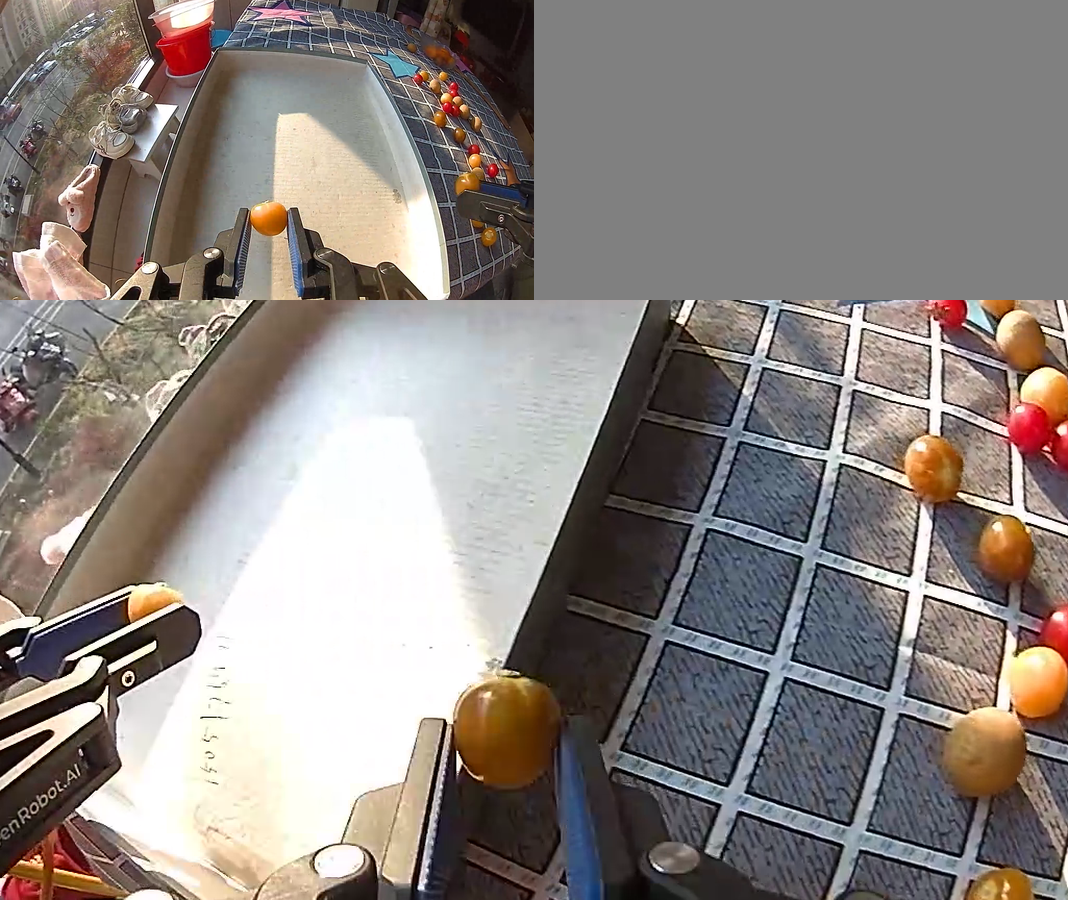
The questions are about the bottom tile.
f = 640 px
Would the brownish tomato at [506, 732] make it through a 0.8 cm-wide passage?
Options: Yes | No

No

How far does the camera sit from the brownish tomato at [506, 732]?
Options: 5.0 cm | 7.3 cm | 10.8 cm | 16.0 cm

10.8 cm

